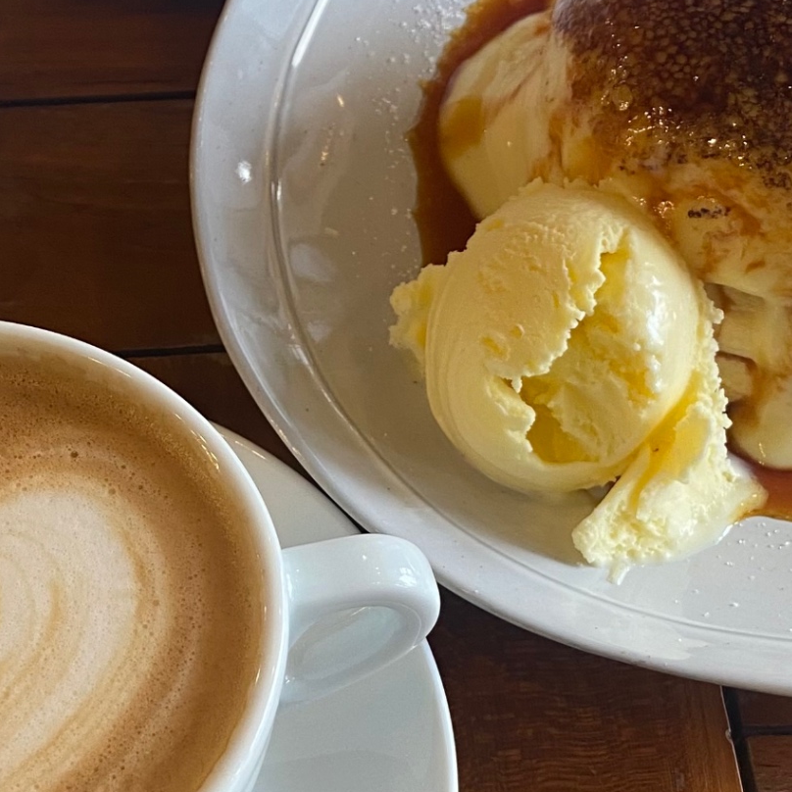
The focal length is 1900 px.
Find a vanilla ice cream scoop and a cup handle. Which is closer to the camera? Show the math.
Vanilla ice cream scoop: pixel (579, 367), depth ≈ 35.7 cm
Cup handle: pixel (352, 610), depth ≈ 28.1 cm
Compare the depths: 28.1 < 35.7
Answer: cup handle
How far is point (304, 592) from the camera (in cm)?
27.6
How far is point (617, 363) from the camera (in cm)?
35.3
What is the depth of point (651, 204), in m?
0.360
